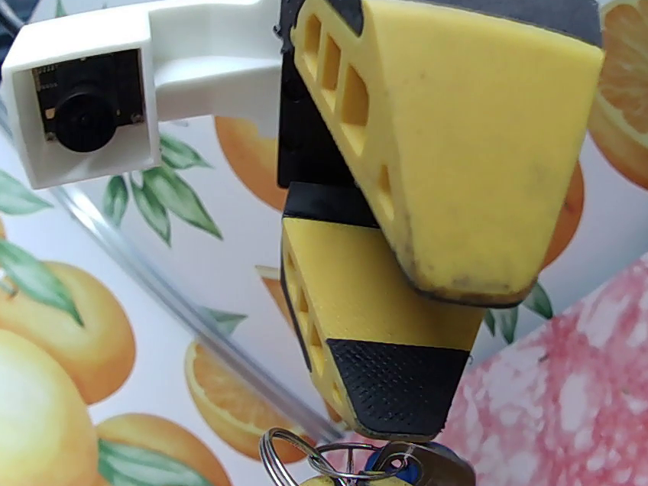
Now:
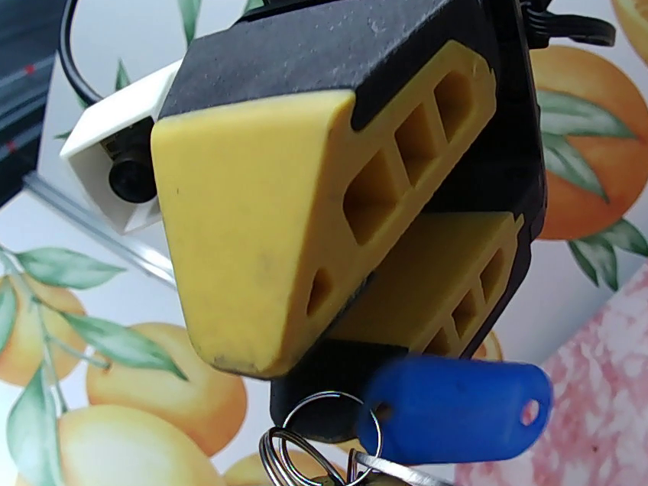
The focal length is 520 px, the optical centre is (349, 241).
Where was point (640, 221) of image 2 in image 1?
[549, 284]
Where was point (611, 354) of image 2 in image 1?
[491, 400]
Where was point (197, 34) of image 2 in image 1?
hidden
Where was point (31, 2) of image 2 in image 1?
out of view
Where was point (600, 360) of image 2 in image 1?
[478, 404]
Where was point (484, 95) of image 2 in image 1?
moved
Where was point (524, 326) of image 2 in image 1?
hidden
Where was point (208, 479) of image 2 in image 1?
[81, 426]
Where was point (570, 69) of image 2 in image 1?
hidden
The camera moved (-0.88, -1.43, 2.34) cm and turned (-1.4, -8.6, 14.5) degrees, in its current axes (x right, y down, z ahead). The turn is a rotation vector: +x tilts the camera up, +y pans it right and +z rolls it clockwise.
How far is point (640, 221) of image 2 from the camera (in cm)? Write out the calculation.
Same point in image 1: (549, 284)
Lens distortion: too large to triangulate
Depth by eye ≈ 62.8 cm
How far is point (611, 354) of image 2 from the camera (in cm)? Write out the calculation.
Same point in image 1: (491, 400)
Lens distortion: too large to triangulate
Depth by eye ≈ 58.5 cm
